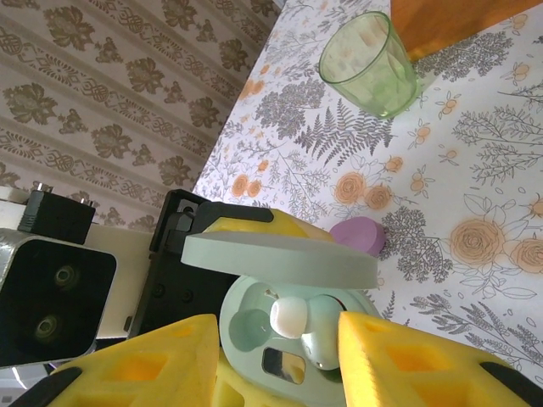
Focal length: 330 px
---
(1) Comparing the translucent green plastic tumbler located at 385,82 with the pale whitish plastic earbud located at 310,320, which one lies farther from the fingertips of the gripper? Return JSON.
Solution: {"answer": "translucent green plastic tumbler"}
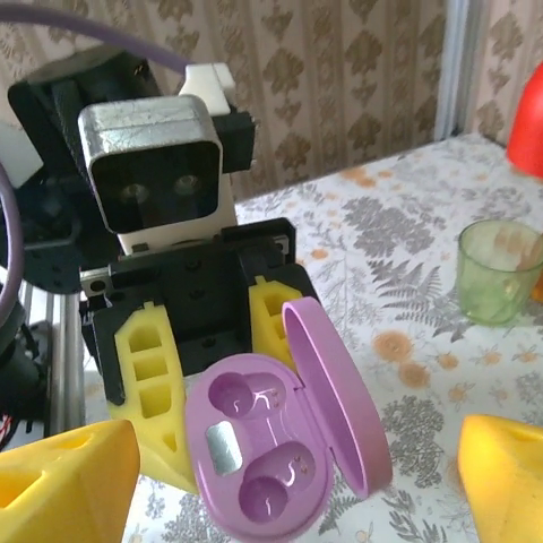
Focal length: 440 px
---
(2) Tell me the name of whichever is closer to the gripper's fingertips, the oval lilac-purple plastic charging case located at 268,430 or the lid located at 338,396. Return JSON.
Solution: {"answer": "lid"}
